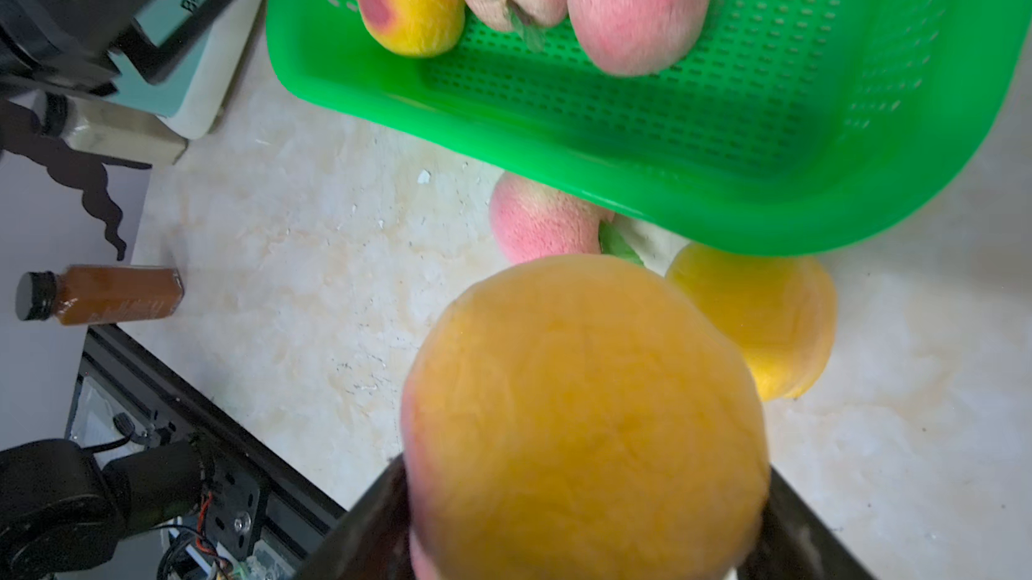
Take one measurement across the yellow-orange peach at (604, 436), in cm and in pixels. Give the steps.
Real span ≈ 6.5 cm
Edges: (403, 436), (766, 436)
Apparent span = 766 − 403 = 363 px
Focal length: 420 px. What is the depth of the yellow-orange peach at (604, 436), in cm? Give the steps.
Depth = focal length × real span ÷ apparent span = 420 × 6.5 ÷ 363 = 7.5 cm
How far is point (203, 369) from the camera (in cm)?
43.4
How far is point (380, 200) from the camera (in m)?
0.351
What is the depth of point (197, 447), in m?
0.393
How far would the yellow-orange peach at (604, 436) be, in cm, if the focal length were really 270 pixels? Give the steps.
Depth = focal length × real span ÷ apparent span = 270 × 6.5 ÷ 363 = 4.8 cm
